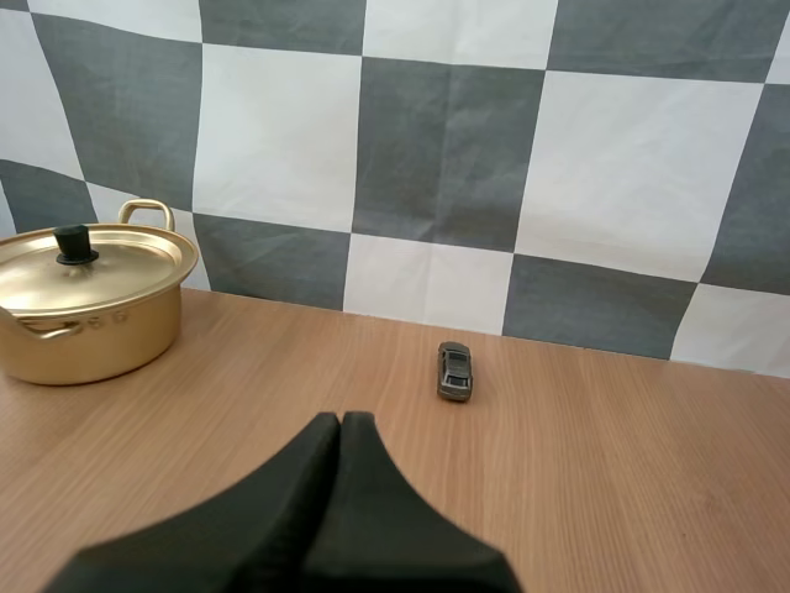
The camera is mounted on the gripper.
Question: In a horizontally mirrored copy of this shot, the car sits on which side of the black knob, left or right?
Answer: left

Question: If the image is covered over from the bottom upward, is the black knob hidden before the car?
Answer: no

Question: Scanning the photo from the right edge inward, does the car show up earlier than the black knob?
Answer: yes

Question: If the photo is trimmed a little at a time from the bottom, which of the car or the black knob gets cut off first?
Answer: the car

Question: Suppose another picture is butted against this photo's right edge. Is the gold pot located at (89, 290) nearer that shared border than the opposite edge?
Answer: no

